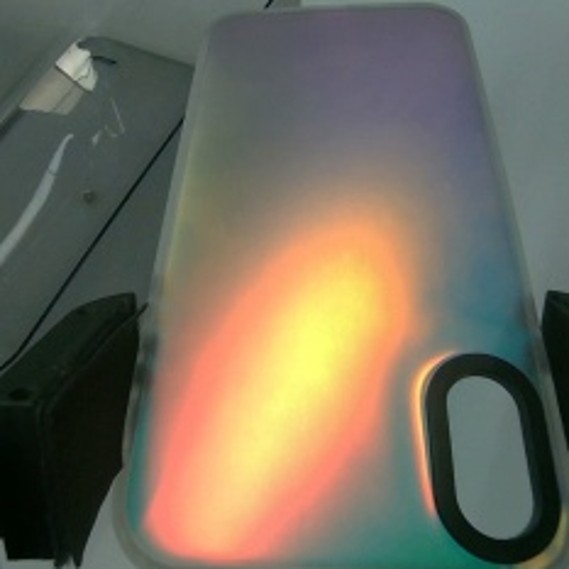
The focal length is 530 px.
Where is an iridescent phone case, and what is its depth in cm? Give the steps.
Pixel: (340, 299)
Edges: (155, 295), (528, 295)
Apparent size = 528 − 155 = 373 px
Actual size ≈ 6.6 cm
Depth = focal length × actual size / apparent size = 530 × 6.6 / 373 = 9.4 cm
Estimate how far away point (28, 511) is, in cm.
6.3
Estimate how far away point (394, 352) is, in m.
0.09
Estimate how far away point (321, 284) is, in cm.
9.4
